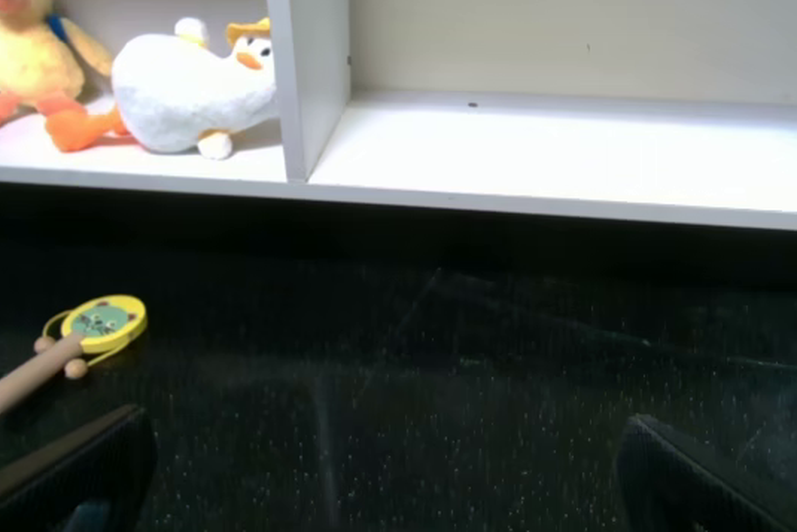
Prompt: Where would the yellow plush duck at (x=26, y=40) land, top or bottom, once the image is given a quarter-turn counterclockwise?
Response: bottom

Prompt: If arms enter from the left and right edges of the photo and the nearer arm always does the grasp, should the left arm take the rattle at (x=106, y=324)?
Response: yes

Prompt: Which edge should a side-to-side scan start from, left or right, if the yellow plush duck at (x=26, y=40) is meant to come after the white plush duck at (x=195, y=97)?
Response: right

Prompt: If I drag the handle at (x=17, y=385) straight away from the white plush duck at (x=195, y=97), which way does it move in the image, right or left?
Response: left

